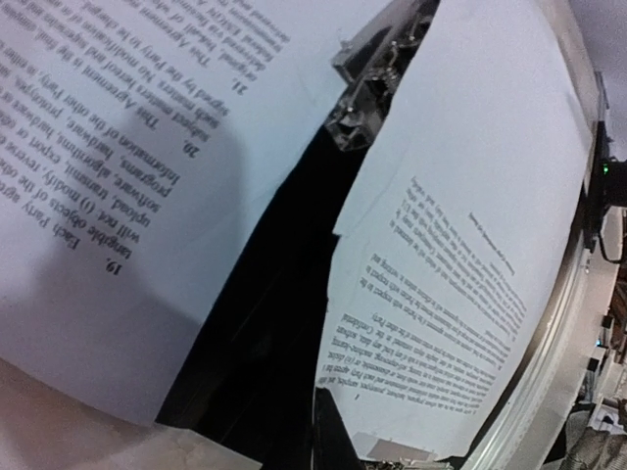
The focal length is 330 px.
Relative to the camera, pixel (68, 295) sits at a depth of 6 centimetres.
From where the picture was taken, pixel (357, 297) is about 11 centimetres away.
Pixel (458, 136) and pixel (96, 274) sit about 14 centimetres from each other.
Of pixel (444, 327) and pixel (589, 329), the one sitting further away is pixel (589, 329).
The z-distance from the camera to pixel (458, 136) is 13 centimetres.
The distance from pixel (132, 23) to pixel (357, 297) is 11 centimetres.
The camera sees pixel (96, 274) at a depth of 7 centimetres.
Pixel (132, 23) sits 7 centimetres from the camera.
